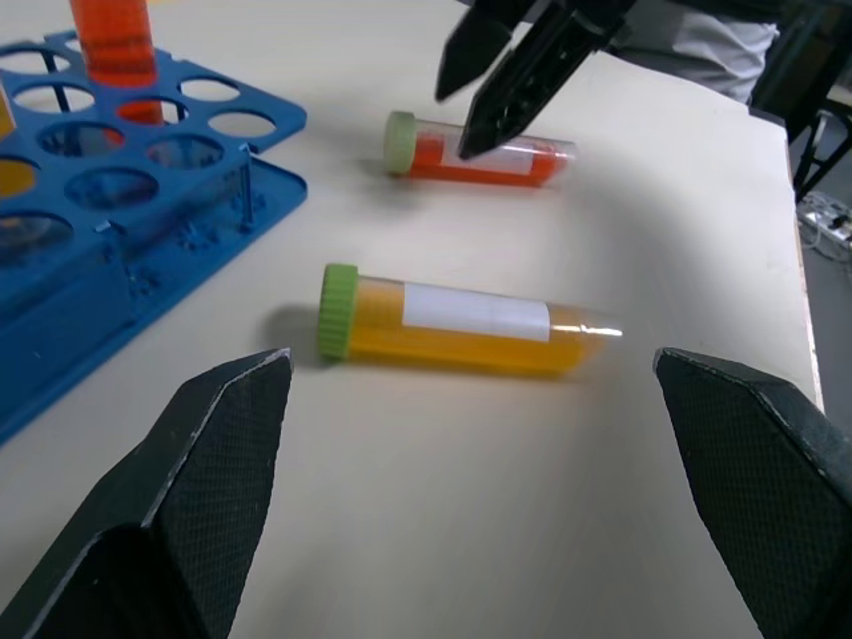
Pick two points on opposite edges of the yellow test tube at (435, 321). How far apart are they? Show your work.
True size ≈ 11.1 cm
Endpoints: (319, 309), (608, 341)
Apparent size = √((608 - 319)² + (341 - 309)²) = 291 px
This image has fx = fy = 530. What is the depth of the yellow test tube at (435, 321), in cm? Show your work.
Distance from the camera = focal length × true size / apparent size = 530 × 11.1 / 291 = 20.2 cm
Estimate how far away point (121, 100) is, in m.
0.22
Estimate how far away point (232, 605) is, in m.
0.07
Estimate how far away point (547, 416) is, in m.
0.20
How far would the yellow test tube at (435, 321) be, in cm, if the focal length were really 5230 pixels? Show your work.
Distance from the camera = focal length × true size / apparent size = 5230 × 11.1 / 291 = 199.5 cm
